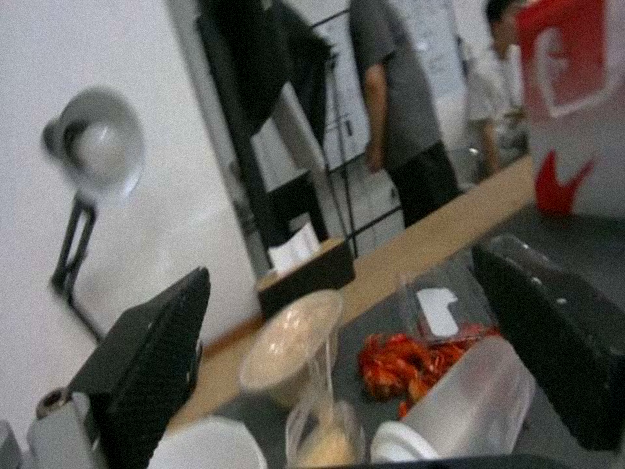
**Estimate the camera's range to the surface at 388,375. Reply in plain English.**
The surface at 388,375 is at a depth of 39.8 cm.

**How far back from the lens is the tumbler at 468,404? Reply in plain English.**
The distance from the camera to the tumbler at 468,404 is 23.6 cm.

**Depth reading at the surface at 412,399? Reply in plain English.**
From the lens, the surface at 412,399 is about 35.2 cm away.

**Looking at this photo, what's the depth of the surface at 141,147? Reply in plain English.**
Relative to the camera, the surface at 141,147 sits at a depth of 51.6 cm.

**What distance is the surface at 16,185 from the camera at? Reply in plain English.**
The estimated depth of the surface at 16,185 from the camera is 66.3 cm.

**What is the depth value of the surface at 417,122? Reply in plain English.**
The depth of the surface at 417,122 is 142.0 cm.

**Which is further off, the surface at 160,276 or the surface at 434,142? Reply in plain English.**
Of the surface at 160,276 and the surface at 434,142, the more distant from the viewpoint is the surface at 434,142.

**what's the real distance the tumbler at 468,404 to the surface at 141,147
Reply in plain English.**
Going straight from the tumbler at 468,404 to the surface at 141,147 covers 52.7 cm.

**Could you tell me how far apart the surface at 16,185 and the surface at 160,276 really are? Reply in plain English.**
In the real scene, the surface at 16,185 and the surface at 160,276 are separated by 31.8 cm, point to point.

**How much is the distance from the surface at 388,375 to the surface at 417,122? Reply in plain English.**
The distance from the surface at 388,375 to the surface at 417,122 is 120.8 cm.

